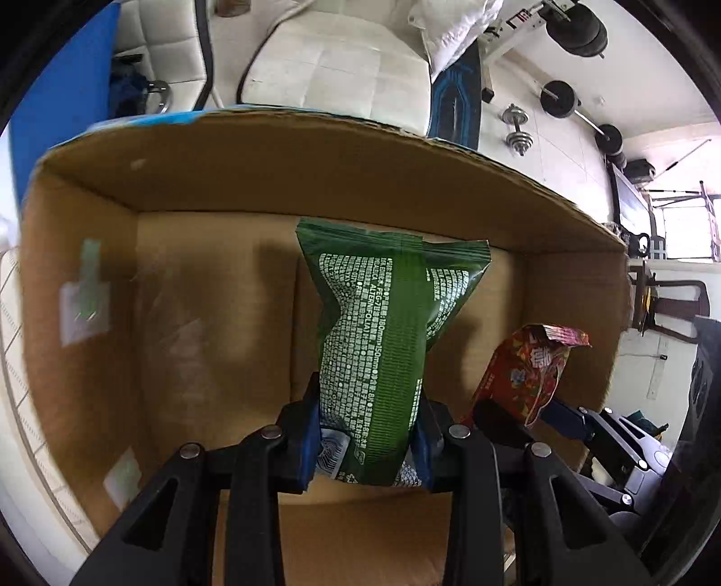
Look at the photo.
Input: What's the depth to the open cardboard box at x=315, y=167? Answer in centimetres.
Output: 9.9 centimetres
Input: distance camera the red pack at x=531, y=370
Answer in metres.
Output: 0.124 metres
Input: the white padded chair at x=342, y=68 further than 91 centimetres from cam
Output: nope
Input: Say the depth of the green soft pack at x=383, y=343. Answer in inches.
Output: 3.4 inches
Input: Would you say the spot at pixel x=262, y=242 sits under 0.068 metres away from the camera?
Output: nope
